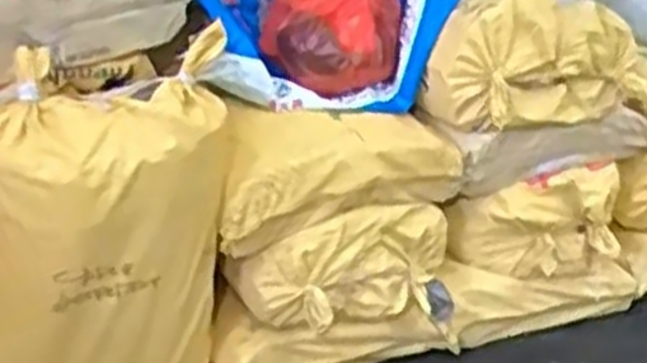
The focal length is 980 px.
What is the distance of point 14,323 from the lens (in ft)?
4.919

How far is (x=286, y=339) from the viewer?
1.677 m

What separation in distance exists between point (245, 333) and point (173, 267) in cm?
21.5

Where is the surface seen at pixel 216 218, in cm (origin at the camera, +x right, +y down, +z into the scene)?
(-16.3, 5.7, 151.9)

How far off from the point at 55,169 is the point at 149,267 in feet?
0.699

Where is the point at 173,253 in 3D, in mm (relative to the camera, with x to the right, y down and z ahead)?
(-225, 108, 1495)

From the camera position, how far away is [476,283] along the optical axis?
1856 mm

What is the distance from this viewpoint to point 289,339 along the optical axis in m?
1.681

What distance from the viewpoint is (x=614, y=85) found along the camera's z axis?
5.662 ft

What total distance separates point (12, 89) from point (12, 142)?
143 mm

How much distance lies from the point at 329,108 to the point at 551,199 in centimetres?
45.8

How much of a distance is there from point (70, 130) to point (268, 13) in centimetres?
50.4

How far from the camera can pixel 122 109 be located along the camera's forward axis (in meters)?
1.401

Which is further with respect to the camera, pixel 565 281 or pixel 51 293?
pixel 565 281

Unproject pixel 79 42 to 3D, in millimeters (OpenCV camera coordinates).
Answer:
(-375, -215, 1526)

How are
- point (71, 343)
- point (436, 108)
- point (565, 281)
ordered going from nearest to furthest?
point (71, 343)
point (436, 108)
point (565, 281)

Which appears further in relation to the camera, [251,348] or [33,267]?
[251,348]

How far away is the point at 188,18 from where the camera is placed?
157.4 cm

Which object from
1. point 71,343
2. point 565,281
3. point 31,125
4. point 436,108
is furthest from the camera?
point 565,281

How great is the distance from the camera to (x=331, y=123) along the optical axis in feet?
5.370

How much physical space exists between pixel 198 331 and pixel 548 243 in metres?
0.679

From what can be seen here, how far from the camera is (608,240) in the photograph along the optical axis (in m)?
1.865
